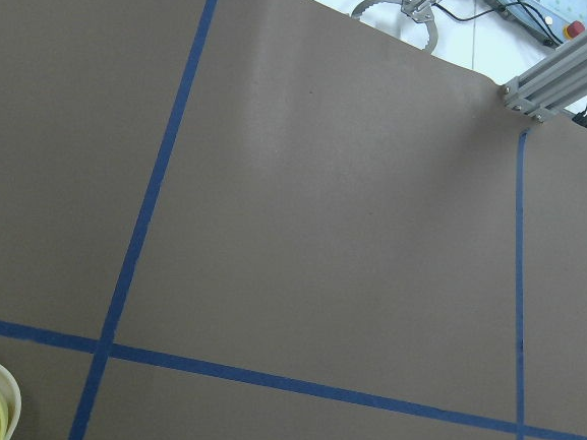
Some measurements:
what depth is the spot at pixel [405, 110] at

52.6 cm.

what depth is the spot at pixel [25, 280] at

34.4 cm.

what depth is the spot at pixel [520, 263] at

52.5 cm.

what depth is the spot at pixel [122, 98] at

41.0 cm.

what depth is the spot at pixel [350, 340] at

42.3 cm.

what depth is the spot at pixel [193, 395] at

36.3 cm.

